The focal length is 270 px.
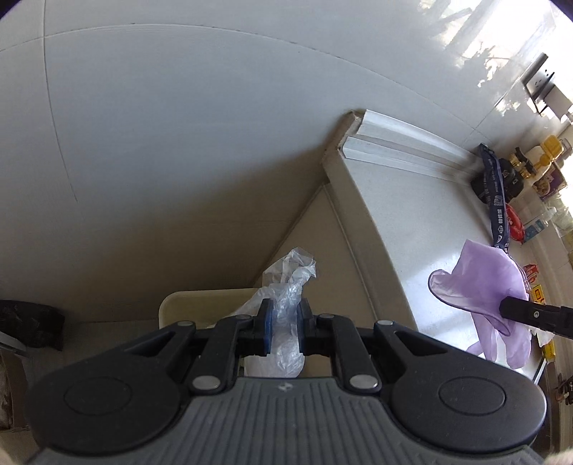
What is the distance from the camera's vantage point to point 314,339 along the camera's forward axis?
0.309 ft

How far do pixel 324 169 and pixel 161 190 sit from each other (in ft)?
0.73

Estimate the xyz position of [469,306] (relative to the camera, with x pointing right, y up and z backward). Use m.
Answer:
(0.151, -0.052, -0.175)

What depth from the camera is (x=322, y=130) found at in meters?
0.31

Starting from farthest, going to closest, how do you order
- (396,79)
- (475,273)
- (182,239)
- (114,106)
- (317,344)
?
(182,239) > (396,79) > (114,106) > (475,273) > (317,344)

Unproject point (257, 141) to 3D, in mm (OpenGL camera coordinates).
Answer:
(-32, 119, -299)

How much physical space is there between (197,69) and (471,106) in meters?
0.40

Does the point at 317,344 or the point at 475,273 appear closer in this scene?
the point at 317,344

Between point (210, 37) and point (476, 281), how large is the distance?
0.991ft

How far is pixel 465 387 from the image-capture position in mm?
50

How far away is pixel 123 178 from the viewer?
11.06 inches

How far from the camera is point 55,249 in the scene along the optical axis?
344 millimetres

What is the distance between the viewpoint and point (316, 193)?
41.0cm

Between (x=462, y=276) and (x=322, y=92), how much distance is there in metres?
0.23

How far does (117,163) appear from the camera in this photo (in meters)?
0.26

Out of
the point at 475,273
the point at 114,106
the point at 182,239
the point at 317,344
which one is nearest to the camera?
the point at 317,344

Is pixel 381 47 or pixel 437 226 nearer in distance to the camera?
pixel 381 47

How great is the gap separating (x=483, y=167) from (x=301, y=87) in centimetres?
46.4

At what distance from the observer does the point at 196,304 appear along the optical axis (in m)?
0.49

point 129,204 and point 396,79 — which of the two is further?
point 129,204

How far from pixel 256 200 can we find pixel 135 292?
41.5 cm

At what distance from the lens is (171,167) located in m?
0.29

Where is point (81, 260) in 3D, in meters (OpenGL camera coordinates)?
(-0.387, -0.035, -0.398)
